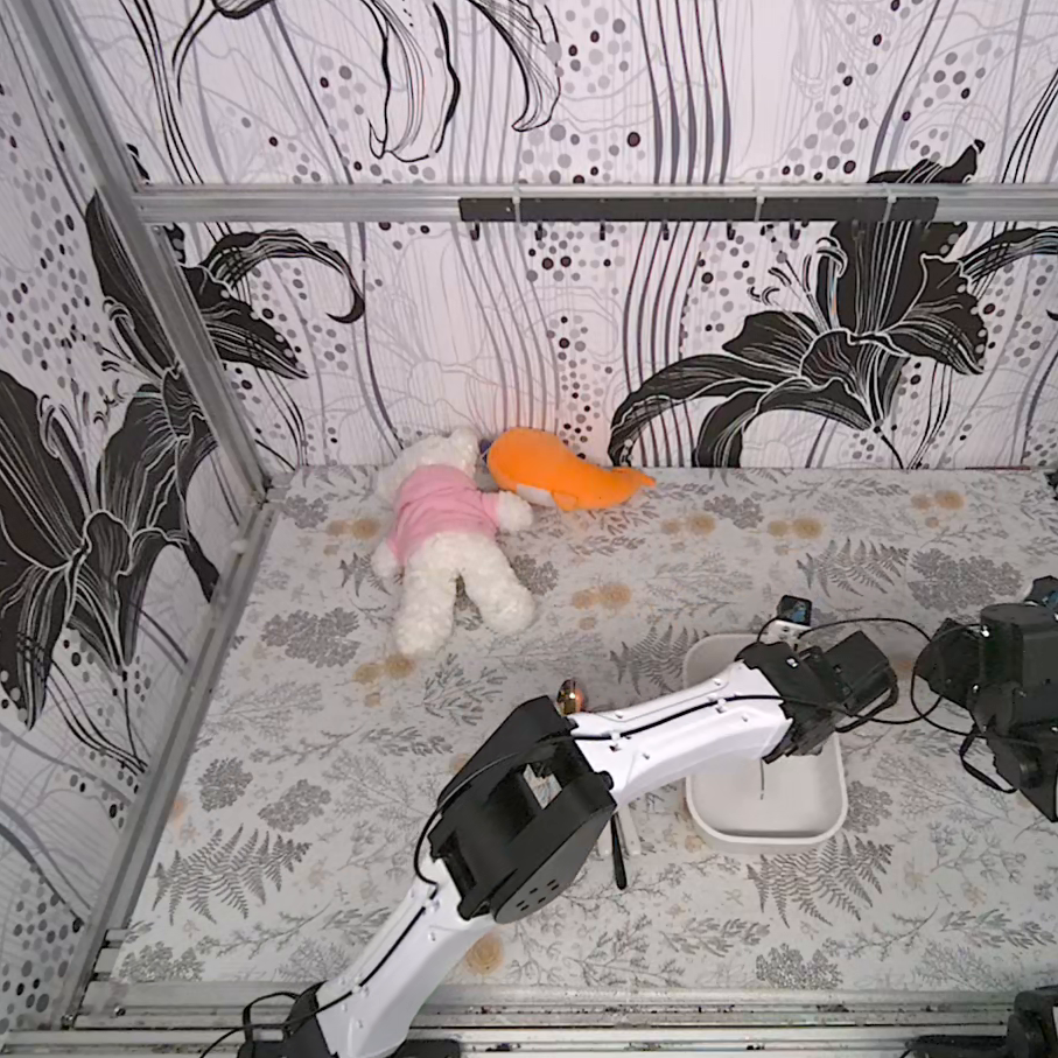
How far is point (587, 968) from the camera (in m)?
0.820
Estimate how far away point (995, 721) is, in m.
0.706
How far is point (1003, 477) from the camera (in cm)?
124.4
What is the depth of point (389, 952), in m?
0.603
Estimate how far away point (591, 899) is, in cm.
86.1
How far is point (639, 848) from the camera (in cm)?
89.0
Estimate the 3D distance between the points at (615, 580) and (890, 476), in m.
0.444
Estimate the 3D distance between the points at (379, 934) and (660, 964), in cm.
31.8
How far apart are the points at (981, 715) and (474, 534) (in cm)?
61.3
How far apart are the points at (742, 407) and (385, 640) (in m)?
0.576
